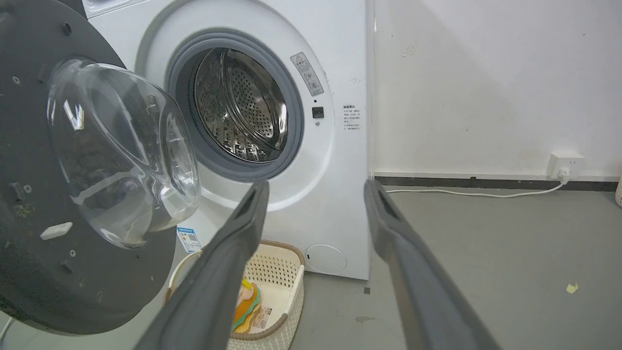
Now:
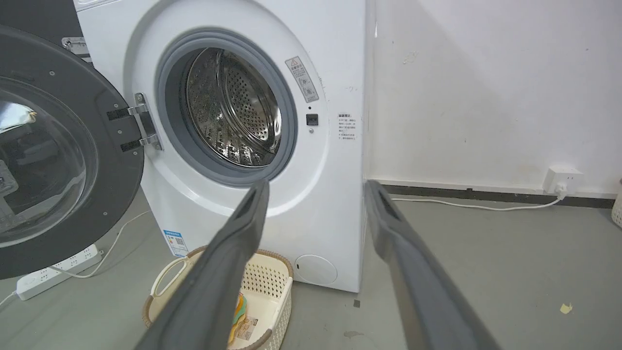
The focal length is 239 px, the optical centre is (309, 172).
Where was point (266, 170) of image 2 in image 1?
[274, 164]
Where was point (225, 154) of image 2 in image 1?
[233, 152]
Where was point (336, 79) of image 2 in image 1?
[340, 72]
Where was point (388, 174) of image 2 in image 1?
[392, 166]
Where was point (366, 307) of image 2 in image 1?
[376, 294]
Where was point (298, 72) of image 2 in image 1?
[303, 67]
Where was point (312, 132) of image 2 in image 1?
[318, 125]
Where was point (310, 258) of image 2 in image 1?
[320, 248]
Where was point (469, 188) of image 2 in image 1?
[473, 177]
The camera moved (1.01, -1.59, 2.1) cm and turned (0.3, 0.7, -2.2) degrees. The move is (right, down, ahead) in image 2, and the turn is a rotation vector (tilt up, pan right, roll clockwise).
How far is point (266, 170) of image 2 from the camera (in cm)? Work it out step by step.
Same point in image 1: (274, 164)
Lens distortion: small
Corrected for the turn = (274, 164) rotated by (-0.3, -0.7, 2.2) degrees = (271, 164)
Shift in y = 164 − 170 = -6 px, too small to triangulate
Depth by eye ≈ 53.0 cm
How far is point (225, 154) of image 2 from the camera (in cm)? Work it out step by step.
Same point in image 1: (233, 152)
Lens distortion: small
Corrected for the turn = (233, 152) rotated by (-0.3, -0.7, 2.2) degrees = (231, 150)
Shift in x = 231 − 225 = 6 px, too small to triangulate
Depth by eye ≈ 69.2 cm
